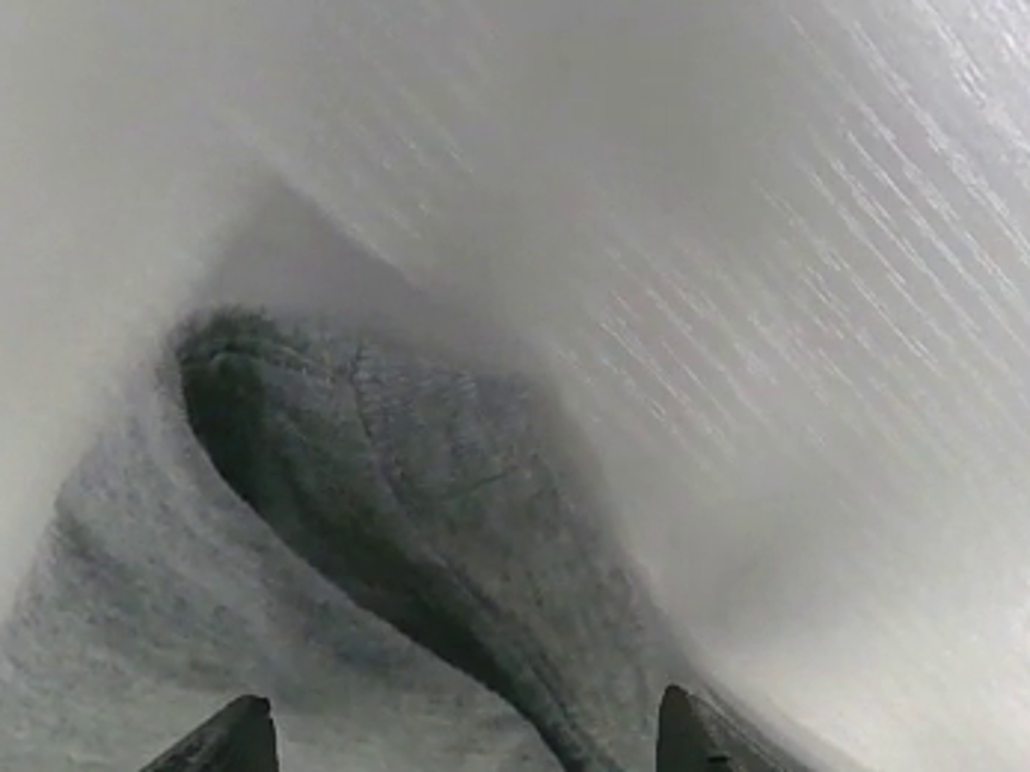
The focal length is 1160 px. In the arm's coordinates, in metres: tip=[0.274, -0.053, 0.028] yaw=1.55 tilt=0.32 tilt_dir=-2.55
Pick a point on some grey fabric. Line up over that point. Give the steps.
Grey fabric: at (330, 524)
Going straight down, the gripper lands at: (488, 662)
Error right in the image ≈ -0.020 m
Error up in the image ≈ 0.020 m
Image right, in the arm's axes = (cos(yaw), sin(yaw)) = (cos(1.55), sin(1.55)) = (0.021, 1.000)
Image up, in the arm's axes = (-sin(yaw), cos(yaw)) = (-1.000, 0.021)
Move = error right × image right + error up × image up = -0.020 × (0.021, 1.000) + 0.020 × (-1.000, 0.021) = (-0.020, -0.020) m
Goal = tip + move = (0.274, -0.053) + (-0.020, -0.020) = (0.254, -0.073) m
Length of the move = √((-0.020)² + (-0.020)²) = 0.028 m
Lined up before moving (within 0.02 m)? 0.028 ≥ 0.02, so no
